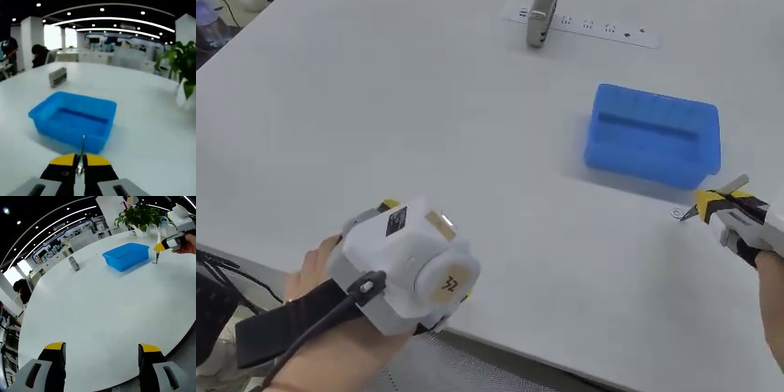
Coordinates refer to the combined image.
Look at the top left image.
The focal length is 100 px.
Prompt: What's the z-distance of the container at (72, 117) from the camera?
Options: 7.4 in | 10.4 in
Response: 10.4 in

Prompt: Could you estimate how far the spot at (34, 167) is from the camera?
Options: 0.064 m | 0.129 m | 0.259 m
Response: 0.129 m

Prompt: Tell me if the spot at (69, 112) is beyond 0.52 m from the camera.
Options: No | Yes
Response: No

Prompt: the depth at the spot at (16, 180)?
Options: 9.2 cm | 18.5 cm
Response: 9.2 cm

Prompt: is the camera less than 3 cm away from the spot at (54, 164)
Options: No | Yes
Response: No

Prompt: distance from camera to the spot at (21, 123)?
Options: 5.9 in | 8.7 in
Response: 8.7 in

